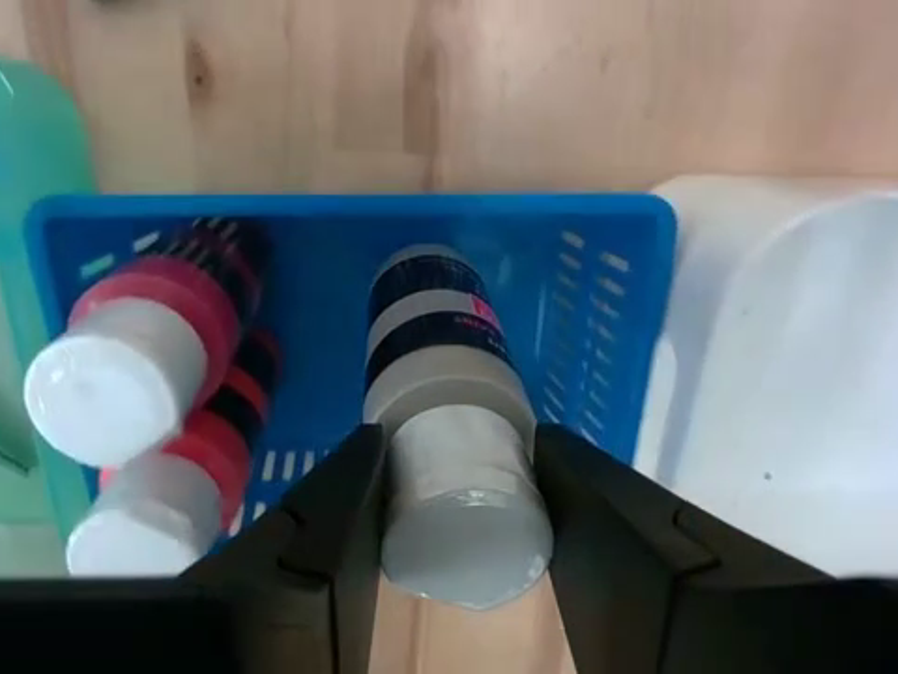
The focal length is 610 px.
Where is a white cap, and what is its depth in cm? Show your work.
Position in the image: (113, 380)
Edges: (77, 323), (158, 445)
Size in the image = √((158 − 77)² + (445 − 323)²) = 146 px
Physical size ≈ 2.6 cm
Depth = focal length × physical size ÷ size in the image = 610 × 2.6 ÷ 146 = 10.9 cm
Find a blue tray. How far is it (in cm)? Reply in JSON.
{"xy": [571, 251], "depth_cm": 18.9}
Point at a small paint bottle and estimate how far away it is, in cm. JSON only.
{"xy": [154, 523], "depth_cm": 11.6}
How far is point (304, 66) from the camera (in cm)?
17.6
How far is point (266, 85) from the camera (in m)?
0.178
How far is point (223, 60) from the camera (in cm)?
17.4
